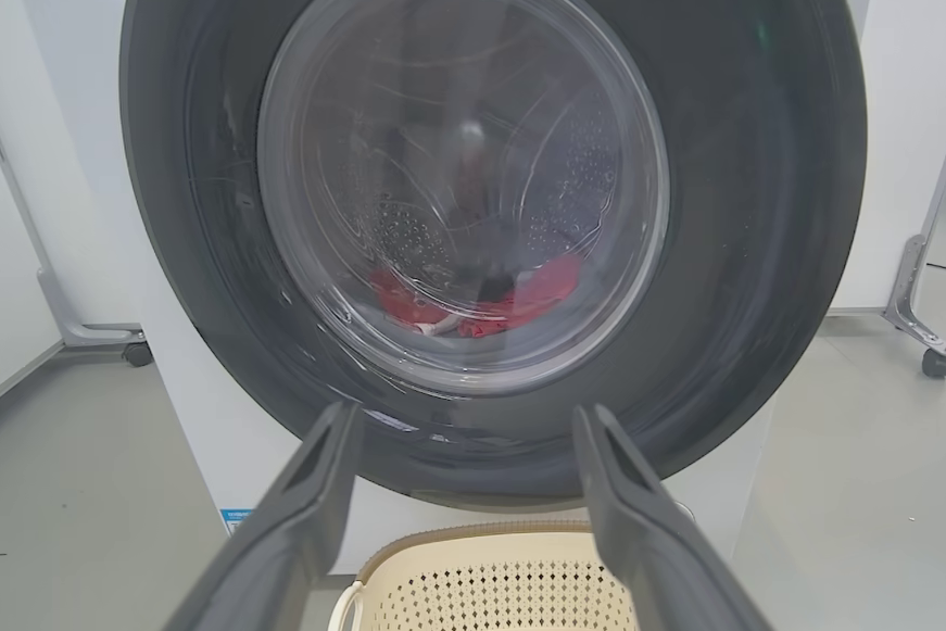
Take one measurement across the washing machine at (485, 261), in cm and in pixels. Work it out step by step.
Physical size ≈ 53.4 cm
Opposite edges: (130, 261), (844, 261)
Apparent size = 844 − 130 = 714 px
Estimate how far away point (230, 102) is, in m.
0.386
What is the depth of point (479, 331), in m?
0.503
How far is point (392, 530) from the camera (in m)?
0.595
